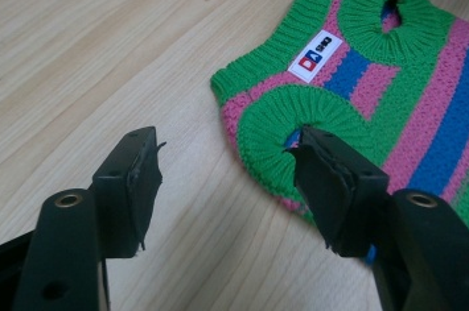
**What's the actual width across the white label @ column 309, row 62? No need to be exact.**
14 mm

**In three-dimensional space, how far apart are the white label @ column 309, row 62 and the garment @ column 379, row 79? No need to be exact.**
39 mm

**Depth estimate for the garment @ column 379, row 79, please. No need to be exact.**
156 mm

